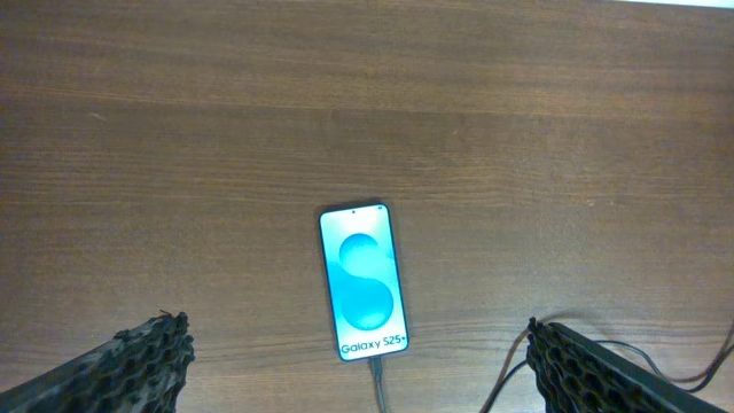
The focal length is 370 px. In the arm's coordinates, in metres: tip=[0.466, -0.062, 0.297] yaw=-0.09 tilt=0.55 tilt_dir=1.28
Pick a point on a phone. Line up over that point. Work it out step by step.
Phone: pixel (358, 242)
Where the gripper would land: (331, 261)
Offset right in the image ~ 0.028 m
Offset up in the image ~ 0.020 m
Image right, in the arm's axes = (cos(yaw), sin(yaw)) = (cos(-0.09), sin(-0.09)) = (0.996, -0.090)
Image up, in the arm's axes = (-sin(yaw), cos(yaw)) = (0.090, 0.996)
Move = offset right * image right + offset up * image up = 0.028 * (0.996, -0.090) + 0.020 * (0.090, 0.996) = (0.030, 0.017) m
Target = tip + move = (0.466, -0.062) + (0.030, 0.017) = (0.496, -0.045) m
Distance to move = sqrt(0.030**2 + 0.017**2) = 0.034 m
Lined up already (within 0.02 m)? 0.034 >= 0.02, so no
